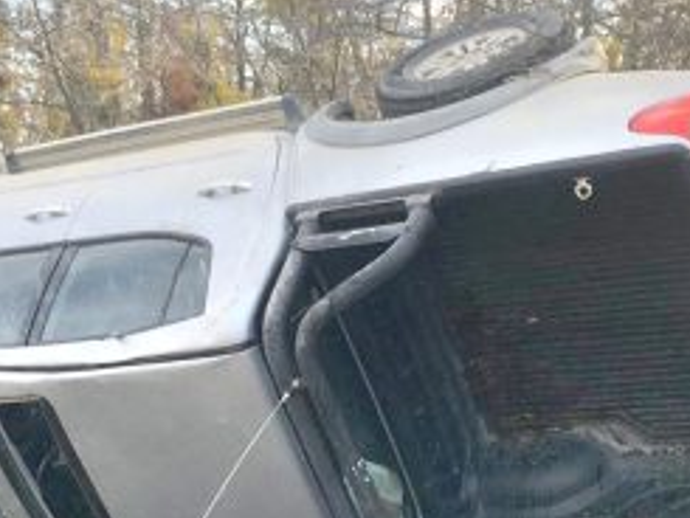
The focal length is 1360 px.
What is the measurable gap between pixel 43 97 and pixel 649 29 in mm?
5825

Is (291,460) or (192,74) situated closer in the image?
(291,460)

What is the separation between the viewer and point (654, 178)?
4.52 metres

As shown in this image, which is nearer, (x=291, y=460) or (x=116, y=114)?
(x=291, y=460)

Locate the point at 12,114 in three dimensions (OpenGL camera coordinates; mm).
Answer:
(-2996, 1303, -12354)

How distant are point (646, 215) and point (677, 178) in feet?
0.84

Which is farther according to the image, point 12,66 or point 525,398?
point 12,66

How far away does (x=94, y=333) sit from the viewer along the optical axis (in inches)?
191

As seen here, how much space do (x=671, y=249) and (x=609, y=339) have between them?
0.53 meters

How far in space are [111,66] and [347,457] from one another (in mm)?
7519

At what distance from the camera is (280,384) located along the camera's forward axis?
14.7 feet

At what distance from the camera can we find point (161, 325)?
4.70 m

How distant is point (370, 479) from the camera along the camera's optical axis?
4.76 m

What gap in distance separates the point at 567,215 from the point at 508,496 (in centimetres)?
118

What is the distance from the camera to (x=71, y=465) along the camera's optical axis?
505 cm

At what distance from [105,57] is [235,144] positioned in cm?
669

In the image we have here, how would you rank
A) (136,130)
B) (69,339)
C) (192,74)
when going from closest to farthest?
(69,339)
(136,130)
(192,74)

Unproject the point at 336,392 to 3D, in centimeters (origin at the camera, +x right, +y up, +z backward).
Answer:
(-3, -47, -477)

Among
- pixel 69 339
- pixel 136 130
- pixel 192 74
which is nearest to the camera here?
pixel 69 339

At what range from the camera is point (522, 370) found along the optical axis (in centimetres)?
534

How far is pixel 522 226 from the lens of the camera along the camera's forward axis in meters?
4.94

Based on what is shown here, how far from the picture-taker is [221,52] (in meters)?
11.5

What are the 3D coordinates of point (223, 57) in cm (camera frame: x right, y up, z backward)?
(-101, 168, -1148)
